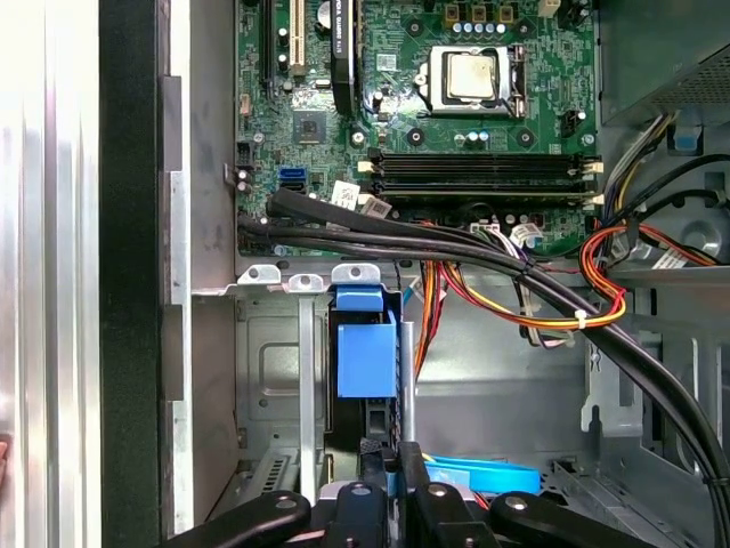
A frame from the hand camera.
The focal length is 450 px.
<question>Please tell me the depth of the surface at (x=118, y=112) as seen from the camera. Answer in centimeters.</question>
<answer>Estimated at 14 cm.</answer>
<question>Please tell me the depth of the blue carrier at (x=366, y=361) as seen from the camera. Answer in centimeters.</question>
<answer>Estimated at 16 cm.</answer>
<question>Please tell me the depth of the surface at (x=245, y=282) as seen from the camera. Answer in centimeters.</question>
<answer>Estimated at 16 cm.</answer>
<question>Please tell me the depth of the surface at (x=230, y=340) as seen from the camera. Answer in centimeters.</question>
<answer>Estimated at 30 cm.</answer>
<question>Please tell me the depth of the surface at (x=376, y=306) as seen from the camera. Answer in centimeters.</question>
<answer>Estimated at 16 cm.</answer>
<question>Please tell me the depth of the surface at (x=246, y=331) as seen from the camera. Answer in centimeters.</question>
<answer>Estimated at 31 cm.</answer>
